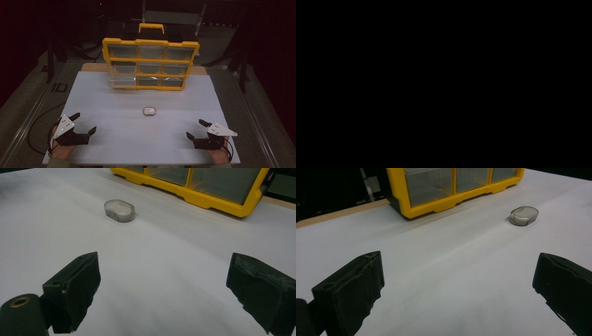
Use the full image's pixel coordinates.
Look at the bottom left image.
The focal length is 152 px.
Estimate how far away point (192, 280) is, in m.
0.190
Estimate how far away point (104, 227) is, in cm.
26.6
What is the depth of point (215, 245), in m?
0.237
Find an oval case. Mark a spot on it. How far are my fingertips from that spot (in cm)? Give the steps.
Where the fingertips would meet: pixel (159, 260), depth ≈ 11.2 cm
Oval case: pixel (119, 210), depth ≈ 27.3 cm
Forward = object depth - fingertip depth = 27.3 - 11.2 = 16.1 cm
Right of the fingertips ≈ -5.9 cm
Down from the fingertips ≈ -8.1 cm
Total distance = √(forward² + right² + down²) = √(16.1² + (-5.9)² + (-8.1)²) = 19.0 cm
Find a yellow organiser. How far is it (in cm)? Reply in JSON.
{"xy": [206, 185], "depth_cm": 30.5}
